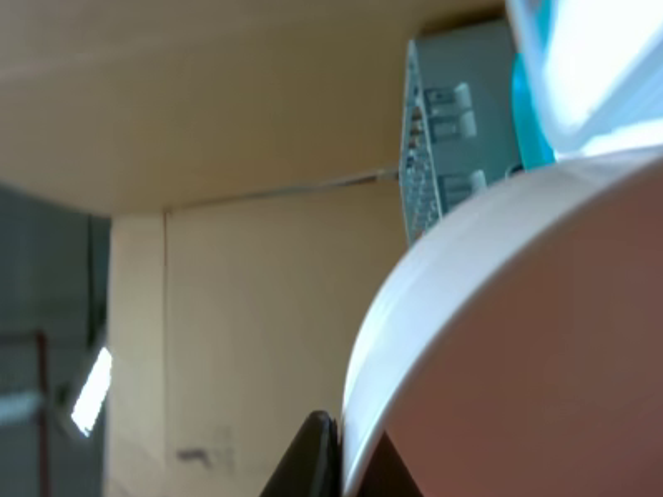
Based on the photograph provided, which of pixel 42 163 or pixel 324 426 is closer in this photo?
pixel 324 426

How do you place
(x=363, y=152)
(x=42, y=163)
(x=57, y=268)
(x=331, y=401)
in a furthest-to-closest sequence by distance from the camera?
1. (x=57, y=268)
2. (x=331, y=401)
3. (x=363, y=152)
4. (x=42, y=163)

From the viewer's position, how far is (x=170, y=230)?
1.253 meters

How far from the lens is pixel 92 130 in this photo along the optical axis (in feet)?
2.431

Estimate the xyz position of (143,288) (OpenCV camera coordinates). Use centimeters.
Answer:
(-42.4, 9.0, 122.7)

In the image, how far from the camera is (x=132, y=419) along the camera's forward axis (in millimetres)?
1164

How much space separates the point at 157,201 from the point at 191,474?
569mm

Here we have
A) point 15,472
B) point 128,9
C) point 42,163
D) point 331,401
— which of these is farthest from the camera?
point 15,472

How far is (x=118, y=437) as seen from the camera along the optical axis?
3.793 feet

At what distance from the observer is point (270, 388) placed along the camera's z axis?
3.817 ft

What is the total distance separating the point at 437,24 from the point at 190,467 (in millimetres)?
985

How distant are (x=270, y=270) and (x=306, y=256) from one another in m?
0.087

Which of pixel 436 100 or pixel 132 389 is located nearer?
pixel 436 100

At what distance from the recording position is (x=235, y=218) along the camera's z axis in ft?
4.110

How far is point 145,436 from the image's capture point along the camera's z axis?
1154mm

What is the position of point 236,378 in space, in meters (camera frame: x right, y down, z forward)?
(-0.204, 0.280, 1.171)

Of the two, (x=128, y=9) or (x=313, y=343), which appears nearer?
(x=128, y=9)

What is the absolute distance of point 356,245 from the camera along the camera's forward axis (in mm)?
1228

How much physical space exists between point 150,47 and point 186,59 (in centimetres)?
4.2

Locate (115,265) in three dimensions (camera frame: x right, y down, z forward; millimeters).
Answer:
(-496, 38, 1246)

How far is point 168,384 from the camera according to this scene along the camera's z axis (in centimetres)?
117.6

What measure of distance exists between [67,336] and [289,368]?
2.554 m

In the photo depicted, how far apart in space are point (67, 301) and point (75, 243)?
13.85 inches
